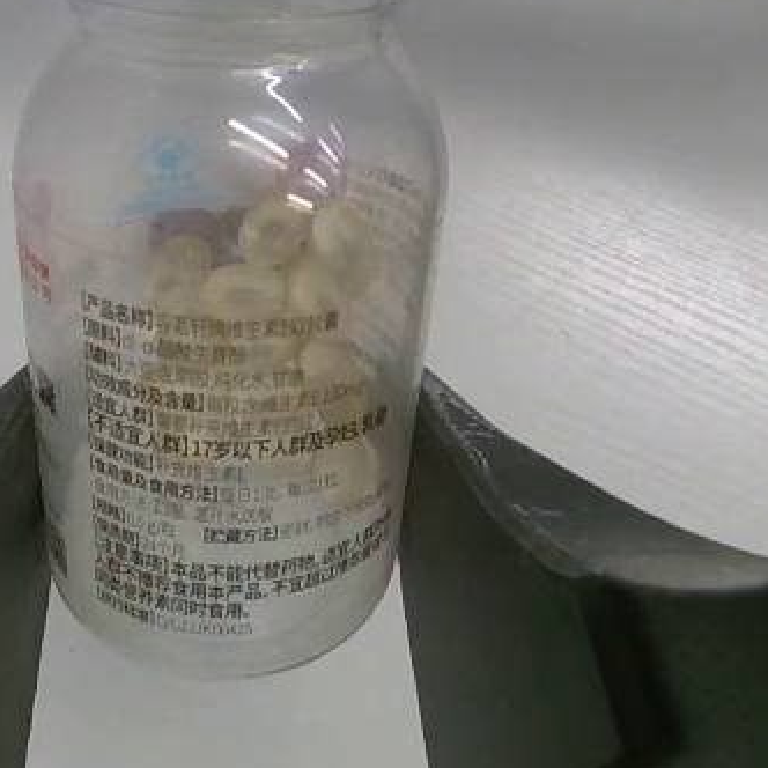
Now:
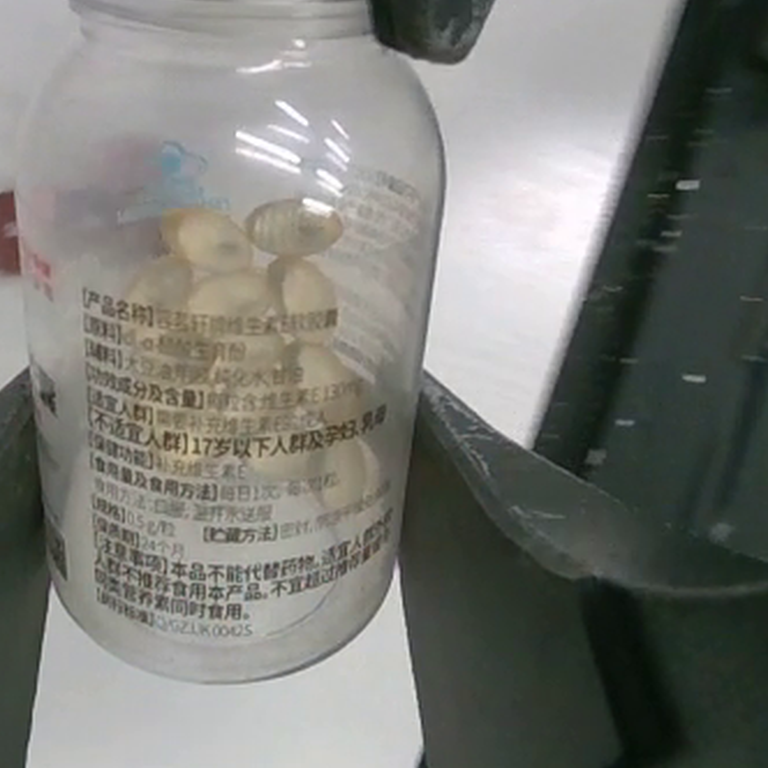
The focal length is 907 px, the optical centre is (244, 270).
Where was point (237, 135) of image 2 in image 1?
moved
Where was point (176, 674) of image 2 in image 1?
moved
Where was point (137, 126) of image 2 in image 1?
moved
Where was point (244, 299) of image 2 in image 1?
moved
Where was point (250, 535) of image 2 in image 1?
moved
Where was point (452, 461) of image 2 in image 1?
on the gripper
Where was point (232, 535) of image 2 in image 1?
moved
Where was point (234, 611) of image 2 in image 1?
moved
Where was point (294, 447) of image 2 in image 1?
moved
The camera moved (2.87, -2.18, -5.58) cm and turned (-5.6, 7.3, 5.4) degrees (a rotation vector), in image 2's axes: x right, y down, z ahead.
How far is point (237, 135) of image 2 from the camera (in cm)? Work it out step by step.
Same point in image 1: it moved, so can't triangulate
Depth ≈ 9.1 cm
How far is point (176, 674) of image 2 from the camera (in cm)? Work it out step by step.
Same point in image 1: it moved, so can't triangulate
Depth ≈ 11.8 cm
